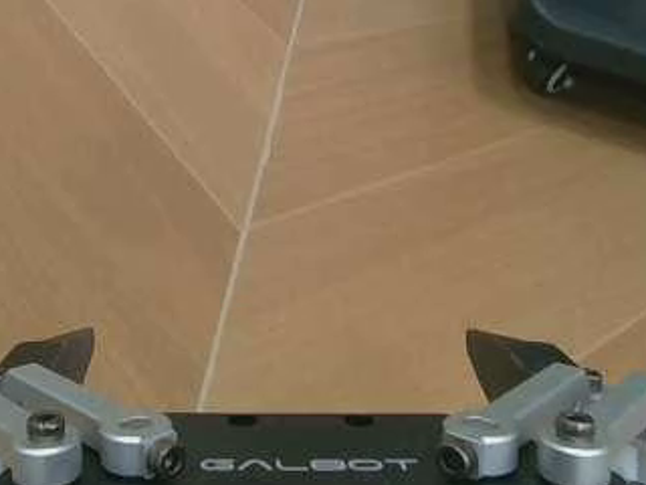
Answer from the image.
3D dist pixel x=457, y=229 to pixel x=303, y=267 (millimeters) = 107
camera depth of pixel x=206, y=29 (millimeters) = 545
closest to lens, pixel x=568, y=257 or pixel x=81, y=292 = pixel x=81, y=292
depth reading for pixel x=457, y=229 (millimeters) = 465
